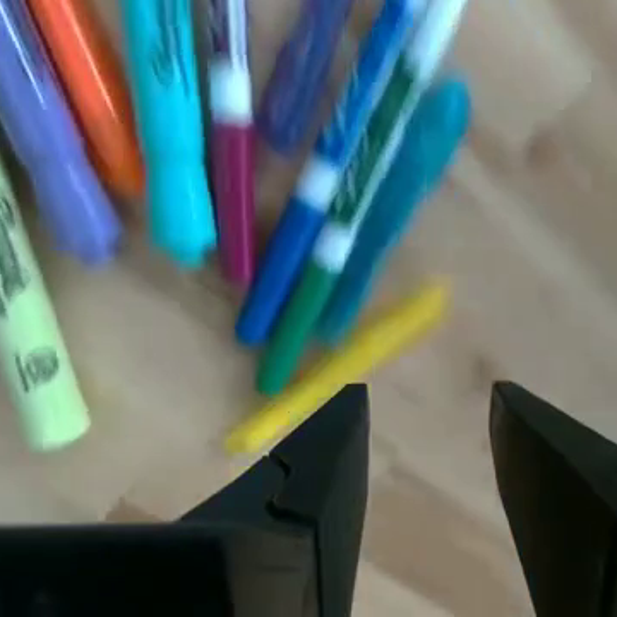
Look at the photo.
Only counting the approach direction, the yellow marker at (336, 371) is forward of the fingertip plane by 6.6 cm.
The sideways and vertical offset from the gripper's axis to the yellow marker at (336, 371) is 2.5 cm left and 2.6 cm down.
